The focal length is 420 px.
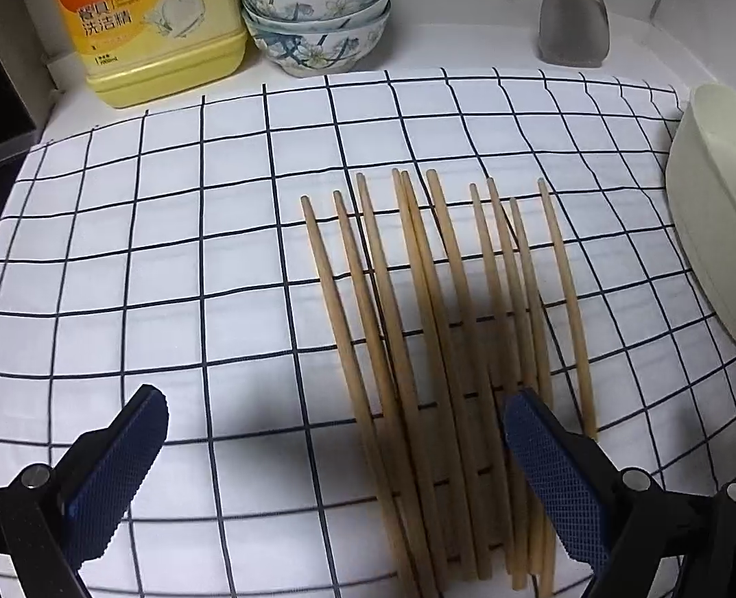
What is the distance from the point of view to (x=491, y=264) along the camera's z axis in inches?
9.34

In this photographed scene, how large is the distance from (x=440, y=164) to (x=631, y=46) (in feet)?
1.397

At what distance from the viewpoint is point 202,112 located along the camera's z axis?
265 mm

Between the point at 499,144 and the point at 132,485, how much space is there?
298mm

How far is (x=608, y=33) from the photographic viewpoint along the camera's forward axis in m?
0.325

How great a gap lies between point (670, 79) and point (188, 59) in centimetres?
56.7

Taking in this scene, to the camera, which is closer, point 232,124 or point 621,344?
point 621,344

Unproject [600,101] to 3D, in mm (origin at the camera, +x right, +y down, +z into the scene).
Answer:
(216, -174, 310)

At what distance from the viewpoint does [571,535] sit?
7.1 centimetres

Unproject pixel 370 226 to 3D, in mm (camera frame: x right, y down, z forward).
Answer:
(2, -42, 241)

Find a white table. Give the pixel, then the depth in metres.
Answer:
(446, 40), 0.356 metres

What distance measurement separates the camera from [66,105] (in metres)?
0.292

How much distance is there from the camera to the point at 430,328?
21.7 centimetres

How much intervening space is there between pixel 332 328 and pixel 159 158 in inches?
6.74

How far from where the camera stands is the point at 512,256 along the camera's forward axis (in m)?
0.239

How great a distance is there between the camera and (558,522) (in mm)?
78

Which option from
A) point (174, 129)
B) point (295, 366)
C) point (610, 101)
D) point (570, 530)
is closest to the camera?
point (570, 530)

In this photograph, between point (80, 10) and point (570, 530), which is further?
point (80, 10)
